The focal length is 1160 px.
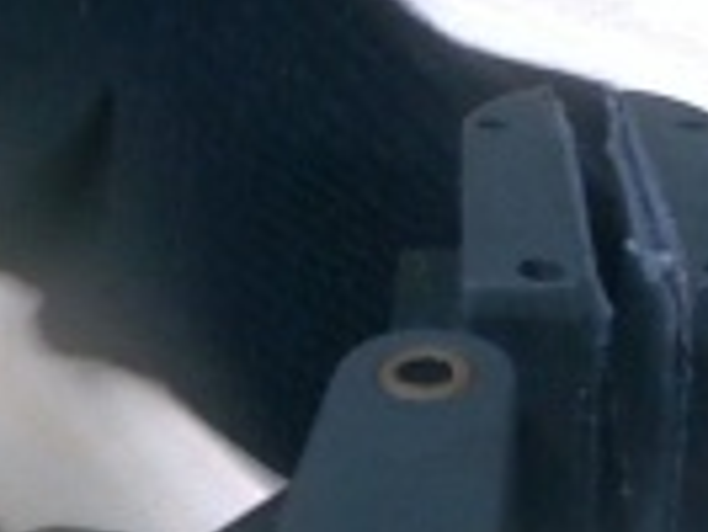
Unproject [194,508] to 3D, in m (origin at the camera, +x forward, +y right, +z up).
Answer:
(0.204, -0.026, -0.040)

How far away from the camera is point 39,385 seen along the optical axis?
23.1 cm

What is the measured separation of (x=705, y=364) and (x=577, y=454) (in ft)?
0.035

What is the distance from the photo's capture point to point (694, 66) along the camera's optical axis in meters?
0.180

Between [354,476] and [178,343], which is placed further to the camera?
[178,343]

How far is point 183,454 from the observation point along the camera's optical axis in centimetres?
20.8

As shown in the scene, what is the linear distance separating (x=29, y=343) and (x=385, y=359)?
0.575ft

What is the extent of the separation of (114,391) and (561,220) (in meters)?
0.150

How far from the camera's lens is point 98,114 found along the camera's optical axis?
0.225m

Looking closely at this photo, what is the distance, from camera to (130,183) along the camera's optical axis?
21.8 centimetres

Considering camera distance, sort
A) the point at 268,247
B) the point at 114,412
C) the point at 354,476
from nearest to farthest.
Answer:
the point at 354,476 → the point at 268,247 → the point at 114,412

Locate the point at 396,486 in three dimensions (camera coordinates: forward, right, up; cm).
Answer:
(6.3, 0.2, -1.1)

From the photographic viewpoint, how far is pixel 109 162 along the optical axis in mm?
225

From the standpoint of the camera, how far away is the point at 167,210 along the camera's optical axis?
212mm

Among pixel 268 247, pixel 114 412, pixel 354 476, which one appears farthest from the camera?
pixel 114 412

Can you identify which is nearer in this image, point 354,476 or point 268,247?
point 354,476

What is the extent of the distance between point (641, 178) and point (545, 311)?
0.075 feet

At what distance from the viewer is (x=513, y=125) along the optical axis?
10.6cm

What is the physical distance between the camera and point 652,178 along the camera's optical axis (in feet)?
0.302

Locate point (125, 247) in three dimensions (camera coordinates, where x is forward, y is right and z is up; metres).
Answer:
(0.219, -0.041, 0.004)

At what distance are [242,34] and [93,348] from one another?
0.214ft
